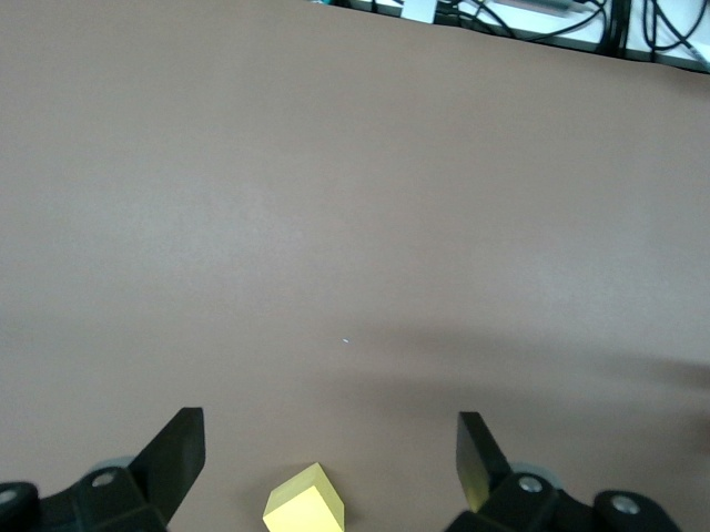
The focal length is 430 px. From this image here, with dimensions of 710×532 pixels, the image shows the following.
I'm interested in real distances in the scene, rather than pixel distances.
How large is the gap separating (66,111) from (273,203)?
0.267 m

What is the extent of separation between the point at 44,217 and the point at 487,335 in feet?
1.766

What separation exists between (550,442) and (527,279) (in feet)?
0.647

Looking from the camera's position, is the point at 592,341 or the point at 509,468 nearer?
the point at 509,468

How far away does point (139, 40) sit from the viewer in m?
0.507

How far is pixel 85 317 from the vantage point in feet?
1.626

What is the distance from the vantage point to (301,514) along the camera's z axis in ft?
1.443

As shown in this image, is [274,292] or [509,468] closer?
[509,468]

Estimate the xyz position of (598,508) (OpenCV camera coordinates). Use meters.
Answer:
(0.055, 0.054, 0.098)

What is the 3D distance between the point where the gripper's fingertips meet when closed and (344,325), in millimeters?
342

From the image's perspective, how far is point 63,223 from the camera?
498 mm

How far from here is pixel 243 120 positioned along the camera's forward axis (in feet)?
1.671

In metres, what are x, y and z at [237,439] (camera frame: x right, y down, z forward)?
(-0.140, 0.196, 0.498)

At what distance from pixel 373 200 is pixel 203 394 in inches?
11.88

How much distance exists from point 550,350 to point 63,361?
573mm

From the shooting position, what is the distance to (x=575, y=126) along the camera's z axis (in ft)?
1.721

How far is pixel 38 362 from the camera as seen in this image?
1.613 feet

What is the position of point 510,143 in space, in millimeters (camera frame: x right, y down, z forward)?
(185, -155, 521)

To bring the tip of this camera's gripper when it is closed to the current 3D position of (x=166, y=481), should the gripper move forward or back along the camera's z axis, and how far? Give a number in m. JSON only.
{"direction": "back", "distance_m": 0.043}

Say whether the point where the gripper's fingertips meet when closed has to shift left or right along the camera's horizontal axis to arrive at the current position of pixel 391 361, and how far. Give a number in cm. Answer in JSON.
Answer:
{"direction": "right", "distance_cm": 4.9}

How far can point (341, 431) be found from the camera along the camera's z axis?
1.650 feet

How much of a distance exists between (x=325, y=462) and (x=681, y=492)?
0.430 m

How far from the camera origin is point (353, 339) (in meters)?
0.507

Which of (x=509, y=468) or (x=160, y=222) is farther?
(x=160, y=222)

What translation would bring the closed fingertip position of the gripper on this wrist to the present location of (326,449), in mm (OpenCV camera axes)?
(-27, 147, 337)
